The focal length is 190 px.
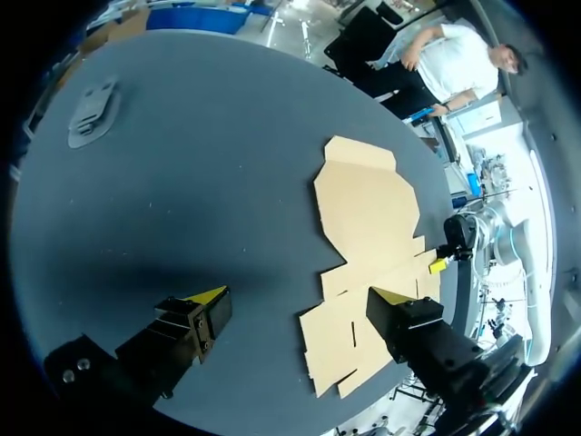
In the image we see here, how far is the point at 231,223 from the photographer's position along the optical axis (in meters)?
0.179

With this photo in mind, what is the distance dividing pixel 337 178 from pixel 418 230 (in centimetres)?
25.9

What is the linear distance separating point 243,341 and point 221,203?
14.3 cm

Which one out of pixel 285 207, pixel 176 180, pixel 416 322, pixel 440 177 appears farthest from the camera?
pixel 440 177

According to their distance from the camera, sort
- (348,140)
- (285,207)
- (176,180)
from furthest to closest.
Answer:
(348,140) → (285,207) → (176,180)

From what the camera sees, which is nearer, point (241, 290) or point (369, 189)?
point (241, 290)

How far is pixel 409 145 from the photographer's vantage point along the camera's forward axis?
0.440 metres

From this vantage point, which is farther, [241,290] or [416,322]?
[241,290]

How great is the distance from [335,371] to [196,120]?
36.9 centimetres

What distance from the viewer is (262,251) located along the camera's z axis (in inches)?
7.55

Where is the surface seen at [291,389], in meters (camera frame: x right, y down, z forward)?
(-0.008, 0.209, 0.175)

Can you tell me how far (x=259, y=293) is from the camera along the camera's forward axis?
182 millimetres

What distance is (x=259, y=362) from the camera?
0.544ft

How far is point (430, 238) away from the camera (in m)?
0.411

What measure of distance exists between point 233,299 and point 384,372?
1.095 ft

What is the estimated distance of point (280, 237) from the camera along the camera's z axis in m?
0.204

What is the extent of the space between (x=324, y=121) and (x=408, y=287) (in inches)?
13.49

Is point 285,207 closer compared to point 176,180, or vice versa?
point 176,180

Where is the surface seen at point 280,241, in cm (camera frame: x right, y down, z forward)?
(-2.0, 1.8, 20.3)

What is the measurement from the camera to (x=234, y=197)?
18.5 cm

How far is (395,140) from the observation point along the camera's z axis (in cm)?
39.2

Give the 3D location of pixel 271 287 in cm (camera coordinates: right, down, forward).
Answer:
(-2.7, 6.5, 19.0)

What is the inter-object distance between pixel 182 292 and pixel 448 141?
1.586 m
